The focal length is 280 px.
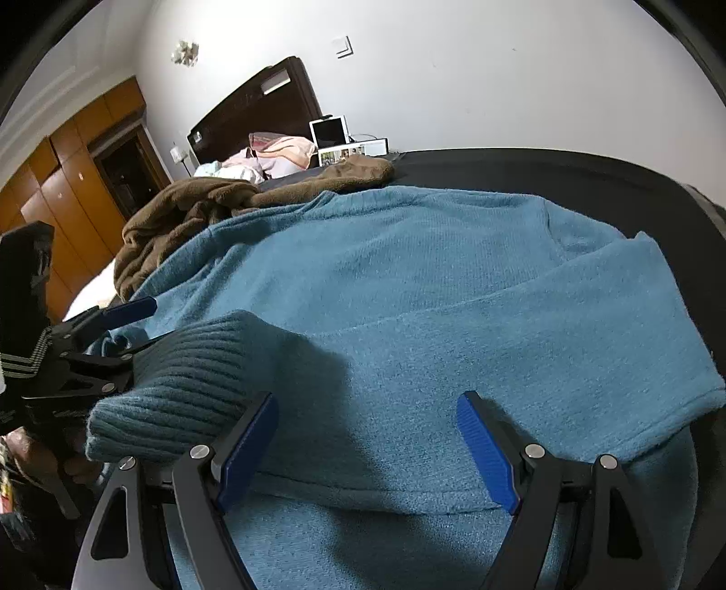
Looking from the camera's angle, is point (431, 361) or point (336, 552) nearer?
point (336, 552)

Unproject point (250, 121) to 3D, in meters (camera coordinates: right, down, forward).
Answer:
(-0.689, -1.166, 1.237)

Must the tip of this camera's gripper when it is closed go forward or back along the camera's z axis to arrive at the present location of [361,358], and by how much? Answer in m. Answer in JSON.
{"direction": "forward", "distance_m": 0.028}

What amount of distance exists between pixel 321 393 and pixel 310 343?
1.52 inches

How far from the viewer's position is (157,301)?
265 mm

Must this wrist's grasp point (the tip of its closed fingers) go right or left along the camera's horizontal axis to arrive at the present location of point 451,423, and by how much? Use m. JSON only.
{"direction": "right", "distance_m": 0.037}

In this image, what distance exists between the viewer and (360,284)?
8.00 inches

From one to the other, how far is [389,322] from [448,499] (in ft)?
0.345

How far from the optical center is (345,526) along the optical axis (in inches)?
3.91

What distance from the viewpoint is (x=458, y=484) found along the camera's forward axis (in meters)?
0.099

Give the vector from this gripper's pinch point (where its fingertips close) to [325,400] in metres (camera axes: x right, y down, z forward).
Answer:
(-0.024, 0.007, 0.016)

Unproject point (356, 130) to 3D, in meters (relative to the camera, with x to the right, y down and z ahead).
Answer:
(-0.047, -0.811, 1.000)

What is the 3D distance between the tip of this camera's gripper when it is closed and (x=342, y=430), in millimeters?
23

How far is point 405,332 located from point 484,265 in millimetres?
77

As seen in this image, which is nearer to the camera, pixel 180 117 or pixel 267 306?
pixel 267 306

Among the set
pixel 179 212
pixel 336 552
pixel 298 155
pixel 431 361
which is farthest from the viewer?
pixel 298 155

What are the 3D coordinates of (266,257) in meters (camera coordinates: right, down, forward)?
(-0.107, -0.066, 0.279)

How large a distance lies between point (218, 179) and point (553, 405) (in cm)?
48.7

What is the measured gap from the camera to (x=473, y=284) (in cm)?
17.0

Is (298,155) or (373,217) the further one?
(298,155)

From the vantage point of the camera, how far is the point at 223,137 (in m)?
1.492

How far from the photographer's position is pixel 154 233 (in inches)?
12.92

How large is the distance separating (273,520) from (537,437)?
0.425ft

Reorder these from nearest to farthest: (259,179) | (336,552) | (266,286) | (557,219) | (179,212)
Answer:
(336,552) → (557,219) → (266,286) → (179,212) → (259,179)

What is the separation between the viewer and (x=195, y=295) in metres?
0.256

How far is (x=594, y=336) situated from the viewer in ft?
0.364

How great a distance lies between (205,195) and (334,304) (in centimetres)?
29.7
